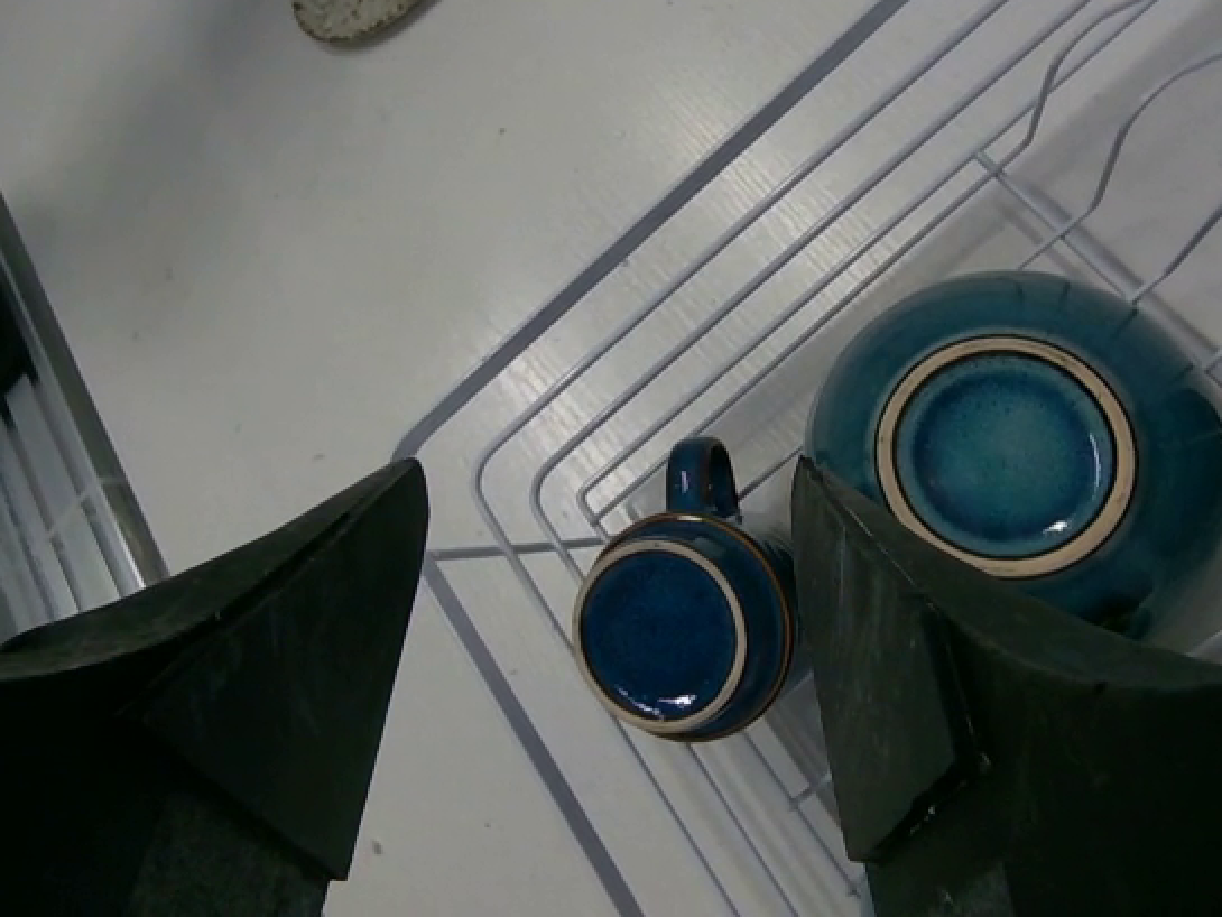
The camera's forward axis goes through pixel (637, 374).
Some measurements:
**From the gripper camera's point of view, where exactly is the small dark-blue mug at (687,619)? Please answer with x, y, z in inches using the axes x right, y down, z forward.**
[0.5, 2.6, 9.2]

